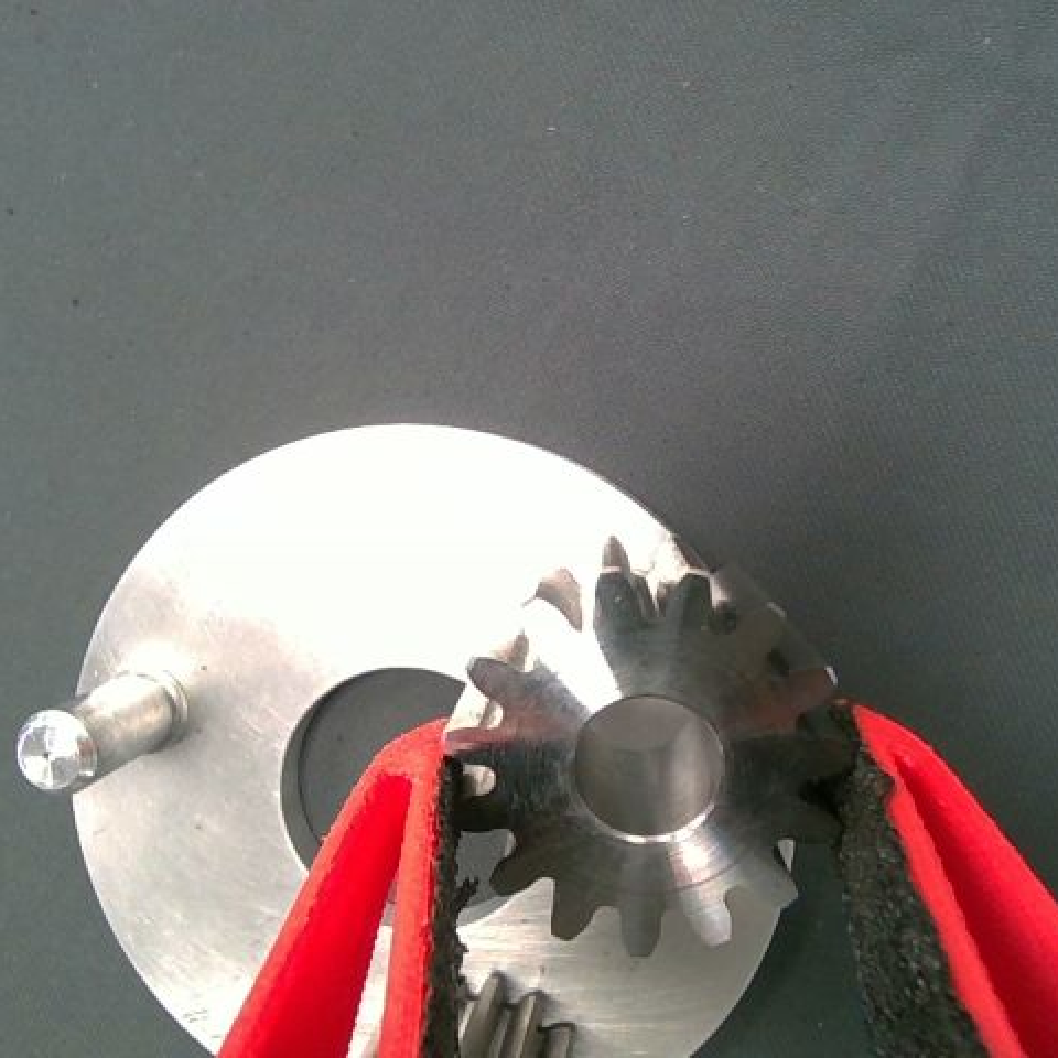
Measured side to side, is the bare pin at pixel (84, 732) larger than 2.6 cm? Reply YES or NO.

NO.

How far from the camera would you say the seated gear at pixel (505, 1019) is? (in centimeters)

15.1 cm.

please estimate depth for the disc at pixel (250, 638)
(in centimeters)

15.5 cm.

